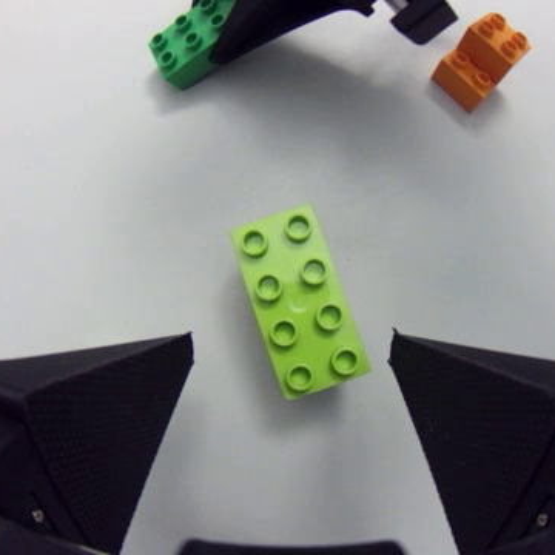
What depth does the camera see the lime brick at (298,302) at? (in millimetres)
About 117 mm.
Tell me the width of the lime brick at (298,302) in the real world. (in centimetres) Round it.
Around 3 cm, I'd say.
